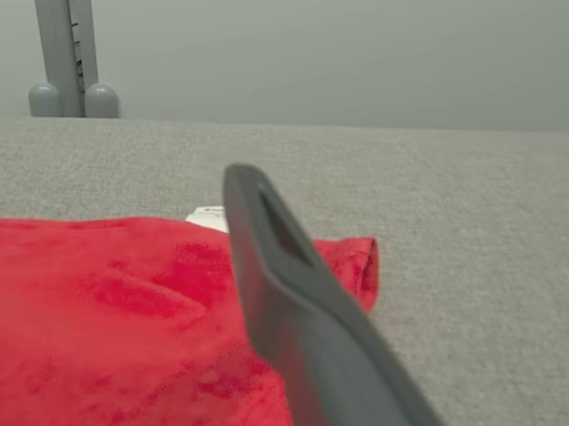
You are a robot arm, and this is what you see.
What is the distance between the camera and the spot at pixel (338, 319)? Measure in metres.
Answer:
0.08 metres
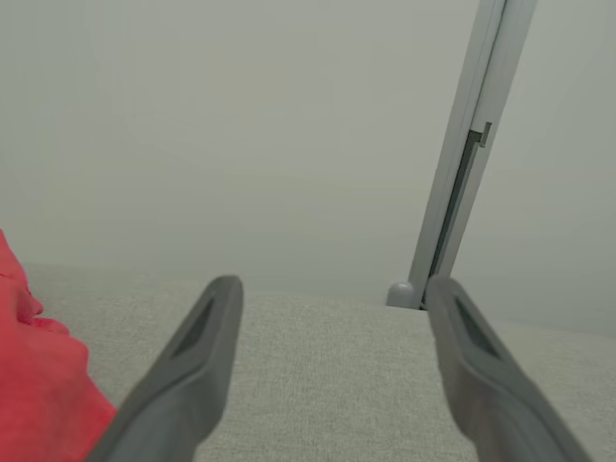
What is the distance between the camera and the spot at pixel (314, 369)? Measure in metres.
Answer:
0.35 metres
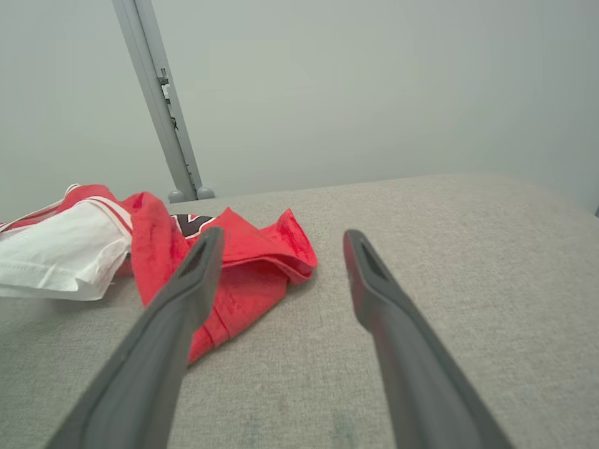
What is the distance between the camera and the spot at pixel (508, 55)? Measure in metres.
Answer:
0.57 metres
